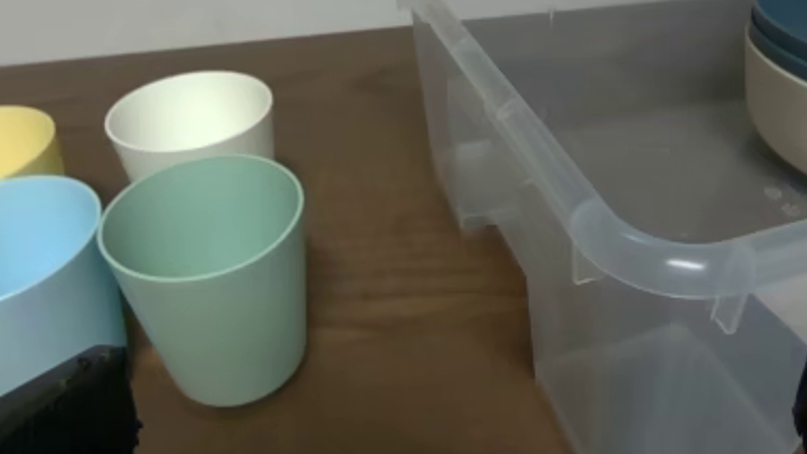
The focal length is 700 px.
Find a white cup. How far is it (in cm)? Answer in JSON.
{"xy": [198, 116], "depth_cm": 36.5}
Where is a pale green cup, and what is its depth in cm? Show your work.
Location: (202, 225)
Endpoints: (199, 162), (206, 404)
Size in the image = √((206 − 199)² + (404 − 162)²) = 242 px
Actual size ≈ 10.0 cm
Depth = focal length × actual size / size in the image = 700 × 10.0 / 242 = 28.9 cm
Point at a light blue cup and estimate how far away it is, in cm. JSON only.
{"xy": [7, 320], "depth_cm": 23.6}
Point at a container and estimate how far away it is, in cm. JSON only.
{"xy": [701, 260], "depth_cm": 16.3}
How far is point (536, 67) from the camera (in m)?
0.423
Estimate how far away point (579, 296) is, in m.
0.211
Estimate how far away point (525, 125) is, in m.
0.209
